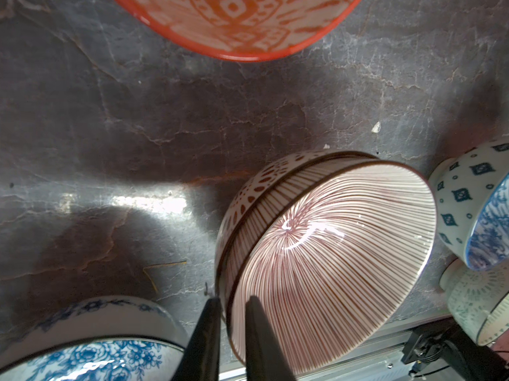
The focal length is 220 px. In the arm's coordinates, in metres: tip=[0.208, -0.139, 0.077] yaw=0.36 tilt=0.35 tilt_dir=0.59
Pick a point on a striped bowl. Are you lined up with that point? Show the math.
Striped bowl: pixel (326, 241)
Spot straight below the gripper: (200, 223)
Error right in the image ≈ 0.078 m
Error up in the image ≈ -0.009 m
Image right, in the arm's axes = (cos(yaw), sin(yaw)) = (cos(0.36), sin(0.36)) = (0.936, 0.352)
Image up, in the arm's axes = (-sin(yaw), cos(yaw)) = (-0.352, 0.936)
Move = error right × image right + error up × image up = 0.078 × (0.936, 0.352) + (-0.009) × (-0.352, 0.936) = (0.076, 0.019) m
New position = tip + move = (0.208, -0.139) + (0.076, 0.019) = (0.284, -0.120) m
Distance to move = √(0.076² + 0.019²) = 0.078 m
Lined up (within 0.02 m)? 0.078 ≥ 0.02, so no
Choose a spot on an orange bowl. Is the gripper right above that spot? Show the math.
Orange bowl: pixel (238, 23)
Spot straight below the gripper: (200, 223)
Error right in the image ≈ 0.016 m
Error up in the image ≈ 0.106 m
Image right, in the arm's axes = (cos(yaw), sin(yaw)) = (cos(0.36), sin(0.36)) = (0.936, 0.352)
Image up, in the arm's axes = (-sin(yaw), cos(yaw)) = (-0.352, 0.936)
Move = error right × image right + error up × image up = 0.016 × (0.936, 0.352) + 0.106 × (-0.352, 0.936) = (-0.022, 0.105) m
New position = tip + move = (0.208, -0.139) + (-0.022, 0.105) = (0.186, -0.034) m
Distance to move = √((-0.022)² + 0.105²) = 0.107 m
Lined up (within 0.02 m)? 0.107 ≥ 0.02, so no
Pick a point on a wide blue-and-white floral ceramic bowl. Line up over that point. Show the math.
Wide blue-and-white floral ceramic bowl: pixel (491, 186)
Spot straight below the gripper: (200, 223)
Error right in the image ≈ 0.201 m
Error up in the image ≈ 0.018 m
Image right, in the arm's axes = (cos(yaw), sin(yaw)) = (cos(0.36), sin(0.36)) = (0.936, 0.352)
Image up, in the arm's axes = (-sin(yaw), cos(yaw)) = (-0.352, 0.936)
Move = error right × image right + error up × image up = 0.201 × (0.936, 0.352) + 0.018 × (-0.352, 0.936) = (0.182, 0.088) m
New position = tip + move = (0.208, -0.139) + (0.182, 0.088) = (0.390, -0.051) m
Distance to move = √(0.182² + 0.088²) = 0.202 m
Lined up before the move (within 0.02 m)? 0.202 ≥ 0.02, so no
